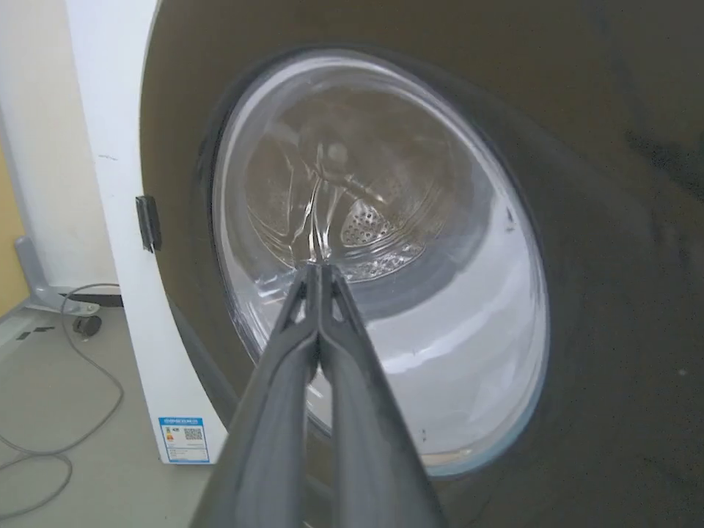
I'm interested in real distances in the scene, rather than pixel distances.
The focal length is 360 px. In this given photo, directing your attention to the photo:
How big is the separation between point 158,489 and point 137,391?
25.2 cm

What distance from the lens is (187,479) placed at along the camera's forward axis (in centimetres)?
59.3

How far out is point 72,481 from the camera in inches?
22.42

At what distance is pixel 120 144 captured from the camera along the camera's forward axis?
0.360 m

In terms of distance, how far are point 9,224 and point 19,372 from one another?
375 millimetres

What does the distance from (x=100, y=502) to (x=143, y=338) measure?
323mm

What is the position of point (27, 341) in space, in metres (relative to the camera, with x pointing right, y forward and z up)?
(-0.870, 0.878, -0.210)

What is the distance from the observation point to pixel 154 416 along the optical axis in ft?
1.755

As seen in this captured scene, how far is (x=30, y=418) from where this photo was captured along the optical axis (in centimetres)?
67.0

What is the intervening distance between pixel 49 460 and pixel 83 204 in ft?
2.012

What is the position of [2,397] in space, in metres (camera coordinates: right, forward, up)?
(-0.765, 0.706, -0.296)

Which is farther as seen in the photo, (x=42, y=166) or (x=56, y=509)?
(x=42, y=166)

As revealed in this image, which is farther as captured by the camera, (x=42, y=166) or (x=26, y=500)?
(x=42, y=166)

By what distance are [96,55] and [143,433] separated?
65.5 centimetres

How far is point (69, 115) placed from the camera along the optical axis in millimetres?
786

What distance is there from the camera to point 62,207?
88.3 cm

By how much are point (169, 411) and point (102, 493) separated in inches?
8.18

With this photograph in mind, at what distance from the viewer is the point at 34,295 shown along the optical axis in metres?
0.906

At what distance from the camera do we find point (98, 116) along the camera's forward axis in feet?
1.134

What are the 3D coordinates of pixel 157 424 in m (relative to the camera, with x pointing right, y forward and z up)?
(-0.308, 0.544, -0.254)
